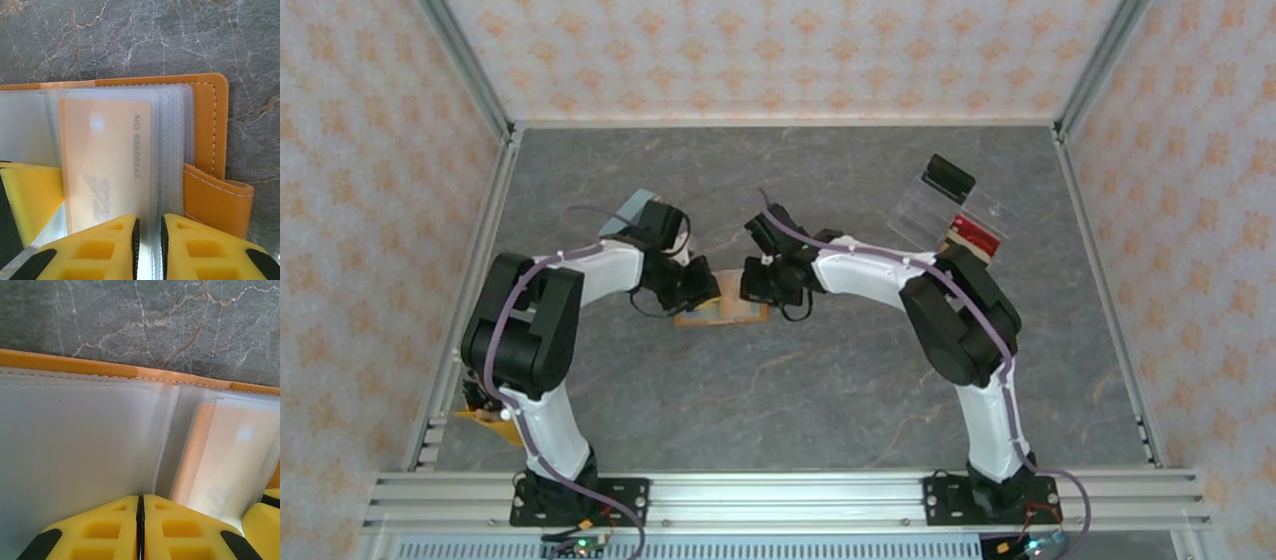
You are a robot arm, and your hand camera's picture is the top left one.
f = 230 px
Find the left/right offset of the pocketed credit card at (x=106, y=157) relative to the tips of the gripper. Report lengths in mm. left 19
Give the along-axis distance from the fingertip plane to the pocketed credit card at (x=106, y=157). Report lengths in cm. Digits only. 1.5
